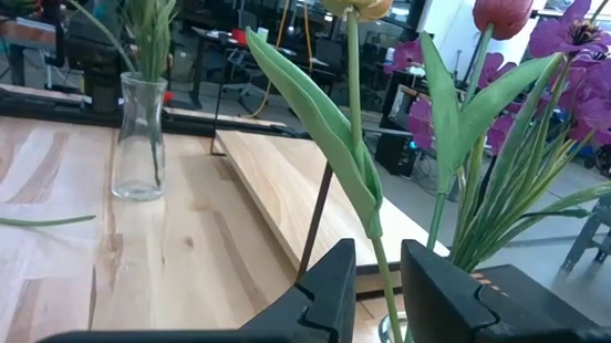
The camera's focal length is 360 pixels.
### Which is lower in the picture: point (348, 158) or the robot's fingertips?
the robot's fingertips

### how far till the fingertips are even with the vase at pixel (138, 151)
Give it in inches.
~12 inches

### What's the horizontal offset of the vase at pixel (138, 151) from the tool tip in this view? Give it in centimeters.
26 centimeters left

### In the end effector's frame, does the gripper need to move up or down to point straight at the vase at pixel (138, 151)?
down

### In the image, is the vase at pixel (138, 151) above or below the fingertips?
above

